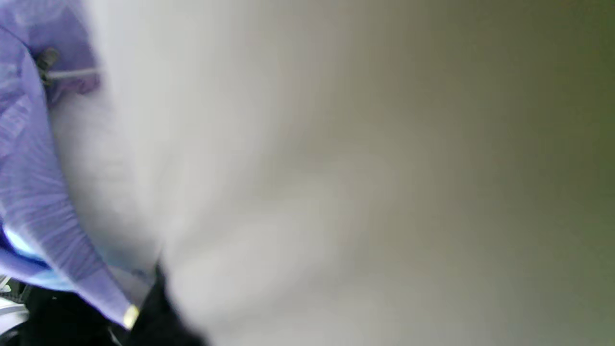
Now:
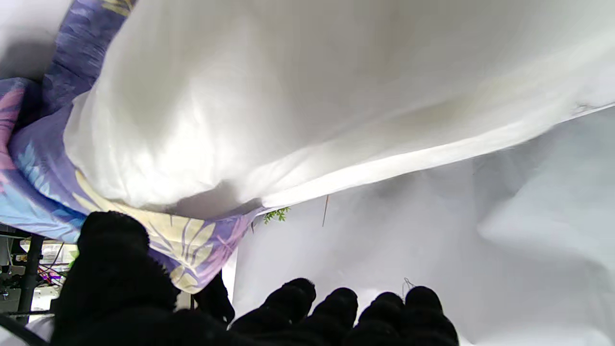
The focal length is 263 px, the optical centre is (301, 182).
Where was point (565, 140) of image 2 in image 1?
out of view
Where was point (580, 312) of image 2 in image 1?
out of view
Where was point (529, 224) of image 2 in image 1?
out of view
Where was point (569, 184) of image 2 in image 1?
out of view
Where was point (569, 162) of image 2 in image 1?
out of view
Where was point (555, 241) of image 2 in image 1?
out of view
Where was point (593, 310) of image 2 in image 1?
out of view
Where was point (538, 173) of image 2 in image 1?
out of view
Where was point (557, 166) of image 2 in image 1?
out of view
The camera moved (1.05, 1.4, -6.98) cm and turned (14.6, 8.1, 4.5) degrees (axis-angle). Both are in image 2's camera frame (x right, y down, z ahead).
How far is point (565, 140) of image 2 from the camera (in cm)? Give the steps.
In image 1: out of view, so can't triangulate
Depth ≈ 49.8 cm
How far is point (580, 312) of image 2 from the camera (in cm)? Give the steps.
In image 1: out of view, so can't triangulate
Depth ≈ 45.0 cm
